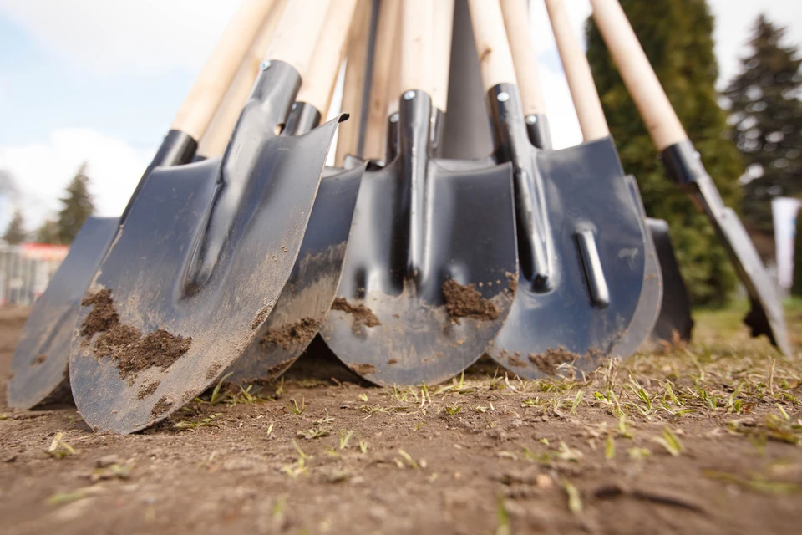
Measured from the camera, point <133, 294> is 48 centimetres away.
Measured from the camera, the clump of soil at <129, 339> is 45 centimetres away.
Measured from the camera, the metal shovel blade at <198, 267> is 48 centimetres away.
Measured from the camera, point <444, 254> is 58 centimetres away.
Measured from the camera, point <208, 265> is 48 centimetres away.
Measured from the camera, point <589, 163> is 68 centimetres away.
